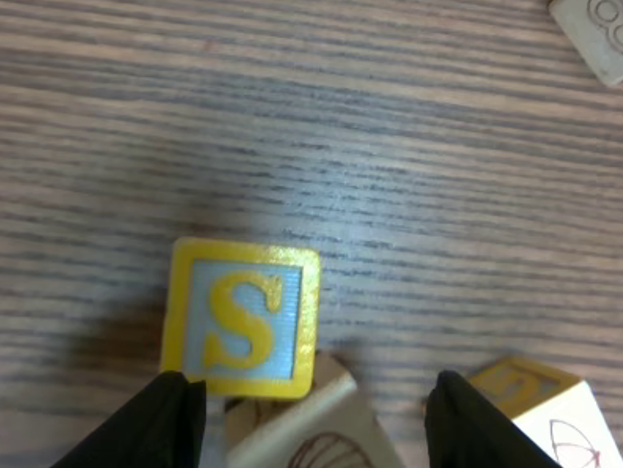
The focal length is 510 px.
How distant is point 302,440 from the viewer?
0.101m

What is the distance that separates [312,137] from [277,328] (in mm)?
58

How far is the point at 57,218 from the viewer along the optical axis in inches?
4.97

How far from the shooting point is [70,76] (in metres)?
0.129

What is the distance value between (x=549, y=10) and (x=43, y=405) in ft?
0.572

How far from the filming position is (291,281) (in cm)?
10.2

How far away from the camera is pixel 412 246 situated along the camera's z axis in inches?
5.51

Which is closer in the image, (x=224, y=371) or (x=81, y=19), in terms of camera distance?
(x=224, y=371)

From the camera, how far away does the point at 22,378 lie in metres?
0.123

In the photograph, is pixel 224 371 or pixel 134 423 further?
pixel 224 371

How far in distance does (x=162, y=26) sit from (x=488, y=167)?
0.097 m

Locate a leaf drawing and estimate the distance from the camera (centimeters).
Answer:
(313,454), 10.1 centimeters

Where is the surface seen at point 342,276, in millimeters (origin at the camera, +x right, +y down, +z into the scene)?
(8, 11, 137)

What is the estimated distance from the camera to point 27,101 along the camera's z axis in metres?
0.127

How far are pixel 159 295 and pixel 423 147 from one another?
0.267 feet

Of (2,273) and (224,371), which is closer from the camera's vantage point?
(224,371)

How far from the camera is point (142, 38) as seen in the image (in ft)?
0.434

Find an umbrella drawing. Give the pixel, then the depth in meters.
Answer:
[549,427], 0.110 meters

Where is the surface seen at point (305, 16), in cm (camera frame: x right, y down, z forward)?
(-0.2, -6.0, 14.0)
